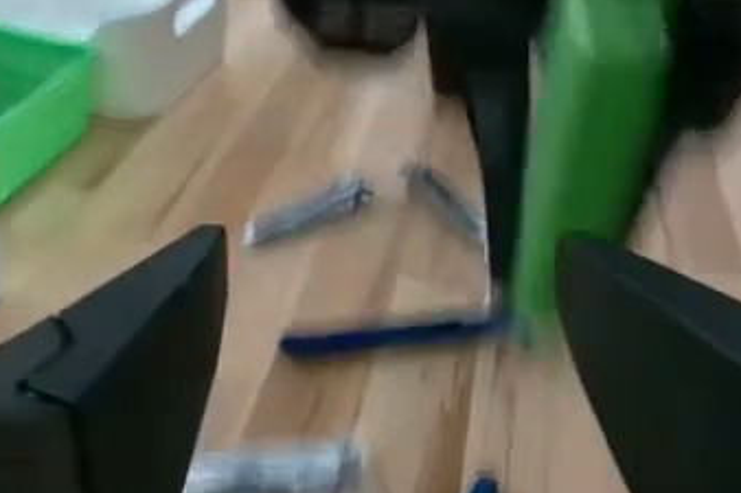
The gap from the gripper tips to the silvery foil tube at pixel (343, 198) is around 287 mm.
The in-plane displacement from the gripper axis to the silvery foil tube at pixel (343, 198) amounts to 5 mm left and 106 mm down.
